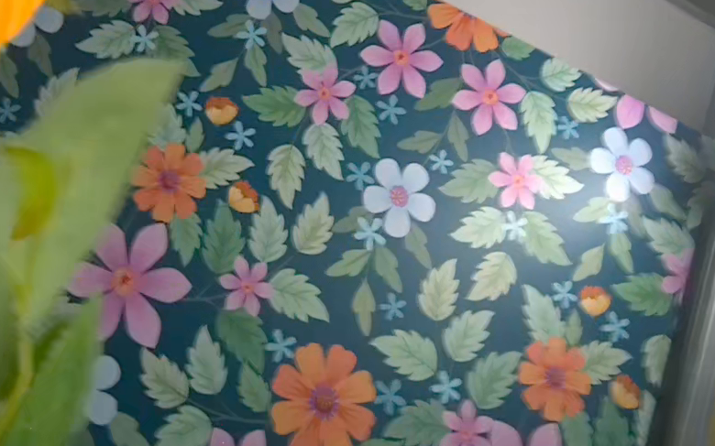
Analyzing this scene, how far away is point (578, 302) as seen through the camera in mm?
836

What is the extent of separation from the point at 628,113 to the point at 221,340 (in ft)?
1.967

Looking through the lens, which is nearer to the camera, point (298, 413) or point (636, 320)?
point (298, 413)

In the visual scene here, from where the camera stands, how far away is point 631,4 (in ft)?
3.405

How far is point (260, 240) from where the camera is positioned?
72.6 cm

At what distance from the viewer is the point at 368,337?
75.5cm

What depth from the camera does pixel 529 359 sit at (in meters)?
0.809

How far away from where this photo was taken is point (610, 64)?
101.2cm

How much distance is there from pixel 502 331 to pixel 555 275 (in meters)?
0.097

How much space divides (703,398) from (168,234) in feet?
2.141

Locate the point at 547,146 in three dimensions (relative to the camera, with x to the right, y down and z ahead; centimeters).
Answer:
(23.4, -9.6, 84.4)

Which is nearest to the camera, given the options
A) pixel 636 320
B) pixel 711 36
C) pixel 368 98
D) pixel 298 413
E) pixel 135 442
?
pixel 135 442

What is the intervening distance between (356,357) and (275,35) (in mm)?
378

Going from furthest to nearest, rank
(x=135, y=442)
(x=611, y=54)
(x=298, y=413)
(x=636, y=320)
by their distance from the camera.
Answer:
(x=611, y=54)
(x=636, y=320)
(x=298, y=413)
(x=135, y=442)

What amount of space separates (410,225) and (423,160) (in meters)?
0.079

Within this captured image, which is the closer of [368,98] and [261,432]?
[261,432]

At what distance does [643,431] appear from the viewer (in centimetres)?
84.3

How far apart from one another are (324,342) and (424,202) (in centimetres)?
20.1

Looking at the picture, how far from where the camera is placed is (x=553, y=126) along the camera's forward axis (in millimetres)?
851

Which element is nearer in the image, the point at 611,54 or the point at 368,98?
the point at 368,98

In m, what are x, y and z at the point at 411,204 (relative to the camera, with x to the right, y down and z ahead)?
(0.058, -0.024, 0.784)

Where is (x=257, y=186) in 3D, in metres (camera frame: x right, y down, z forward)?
(-0.125, -0.042, 0.730)

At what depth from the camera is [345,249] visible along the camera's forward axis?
755 mm
